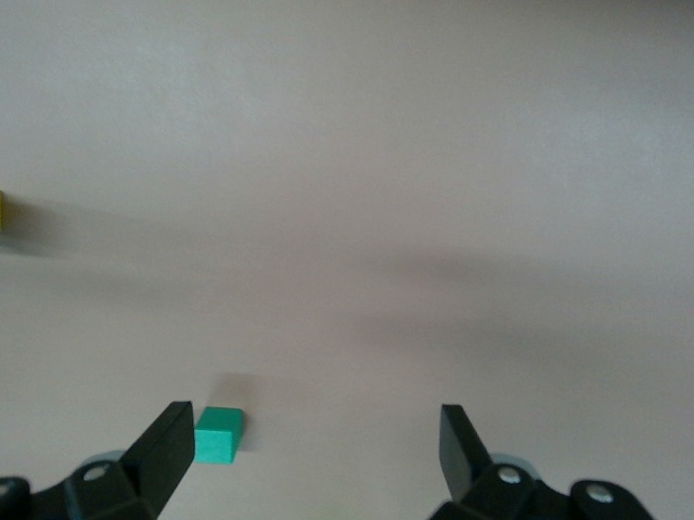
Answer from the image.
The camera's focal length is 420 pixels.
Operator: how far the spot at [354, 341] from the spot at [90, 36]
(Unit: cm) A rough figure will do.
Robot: 46 cm.
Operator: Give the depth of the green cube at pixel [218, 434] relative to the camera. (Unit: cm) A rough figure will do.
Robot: 51 cm.
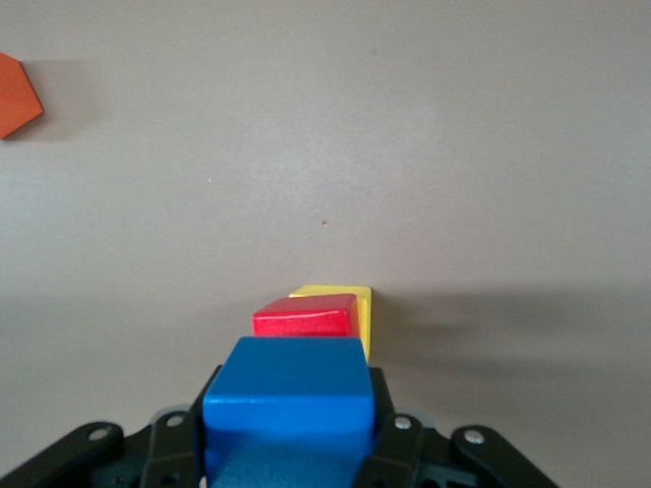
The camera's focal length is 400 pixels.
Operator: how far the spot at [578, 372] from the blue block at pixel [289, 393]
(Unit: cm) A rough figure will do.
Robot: 24 cm.
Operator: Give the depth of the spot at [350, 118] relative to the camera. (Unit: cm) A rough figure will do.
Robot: 28 cm.
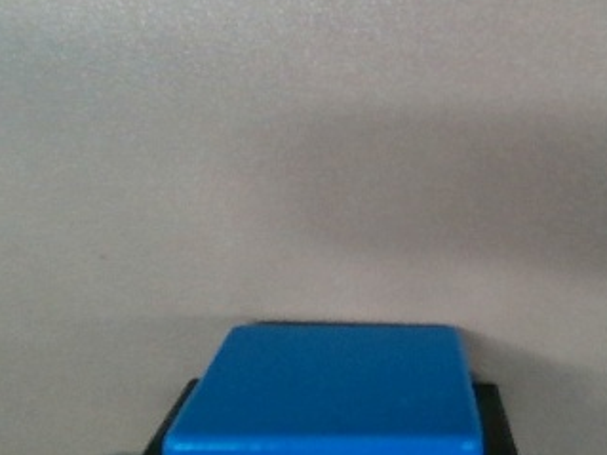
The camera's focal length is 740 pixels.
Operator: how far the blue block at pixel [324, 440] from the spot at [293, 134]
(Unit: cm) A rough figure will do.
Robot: 6 cm.
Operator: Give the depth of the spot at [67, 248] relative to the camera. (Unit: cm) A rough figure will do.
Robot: 17 cm.
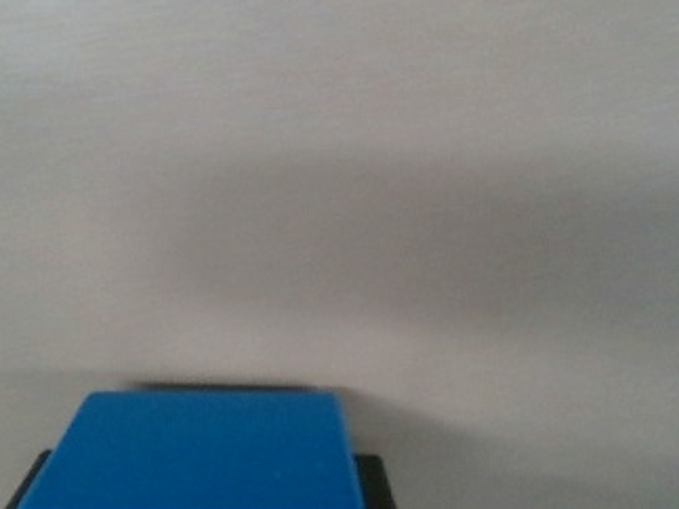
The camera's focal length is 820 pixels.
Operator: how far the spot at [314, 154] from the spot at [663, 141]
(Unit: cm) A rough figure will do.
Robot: 6 cm.
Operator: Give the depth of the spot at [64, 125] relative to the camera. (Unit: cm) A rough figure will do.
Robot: 16 cm.
